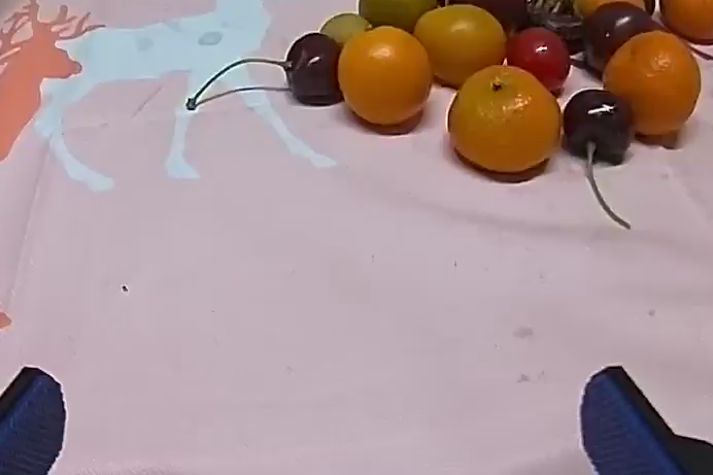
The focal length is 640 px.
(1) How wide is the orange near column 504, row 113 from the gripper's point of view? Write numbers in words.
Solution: Four centimetres
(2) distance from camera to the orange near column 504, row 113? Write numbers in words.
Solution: Twenty-two centimetres
